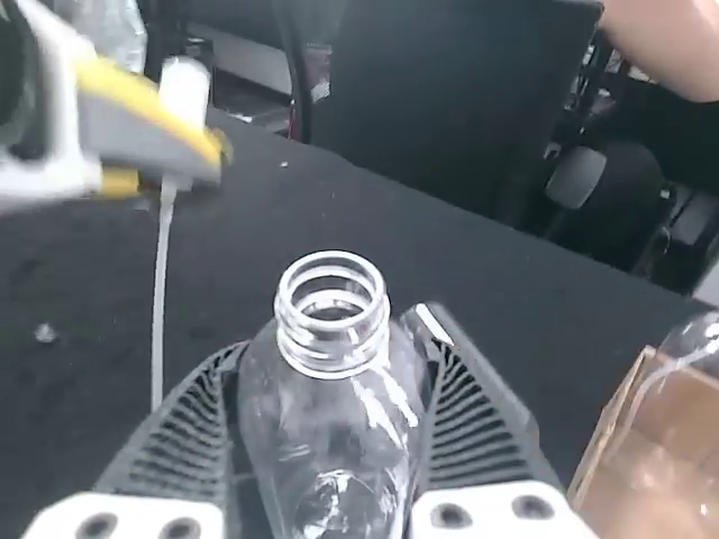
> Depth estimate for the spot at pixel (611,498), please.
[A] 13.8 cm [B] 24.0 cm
B
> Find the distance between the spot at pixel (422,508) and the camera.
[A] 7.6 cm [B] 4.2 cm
A
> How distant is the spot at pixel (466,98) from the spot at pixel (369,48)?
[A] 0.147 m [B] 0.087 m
A
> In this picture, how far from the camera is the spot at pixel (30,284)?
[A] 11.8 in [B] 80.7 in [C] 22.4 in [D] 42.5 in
A
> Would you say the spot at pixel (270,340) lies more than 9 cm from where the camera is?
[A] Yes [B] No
A
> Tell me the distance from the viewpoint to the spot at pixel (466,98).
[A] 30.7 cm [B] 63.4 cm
B
